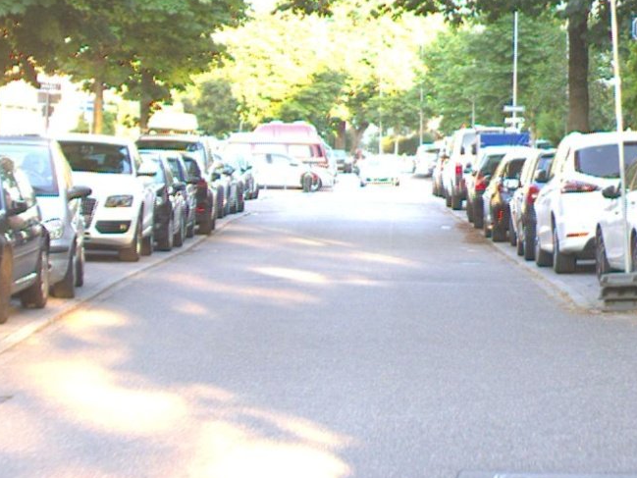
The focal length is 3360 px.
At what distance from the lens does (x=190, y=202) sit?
4785 cm

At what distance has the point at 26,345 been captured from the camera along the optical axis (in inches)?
981

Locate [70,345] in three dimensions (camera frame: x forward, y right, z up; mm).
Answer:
(24974, -1838, -784)

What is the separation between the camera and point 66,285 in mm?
30983

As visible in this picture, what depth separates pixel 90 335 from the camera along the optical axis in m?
26.2

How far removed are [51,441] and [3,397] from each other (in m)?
3.89

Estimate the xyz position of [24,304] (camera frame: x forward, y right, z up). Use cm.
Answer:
(2852, -249, -55)

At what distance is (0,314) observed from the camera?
28.5 meters

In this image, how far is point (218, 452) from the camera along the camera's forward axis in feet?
50.6

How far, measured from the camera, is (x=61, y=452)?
1560 centimetres

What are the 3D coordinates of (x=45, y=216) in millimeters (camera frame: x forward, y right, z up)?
(29249, -2368, 194)

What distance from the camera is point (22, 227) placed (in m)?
28.0

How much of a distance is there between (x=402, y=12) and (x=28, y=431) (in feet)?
129

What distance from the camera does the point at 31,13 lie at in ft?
158

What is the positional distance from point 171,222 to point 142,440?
92.9 feet
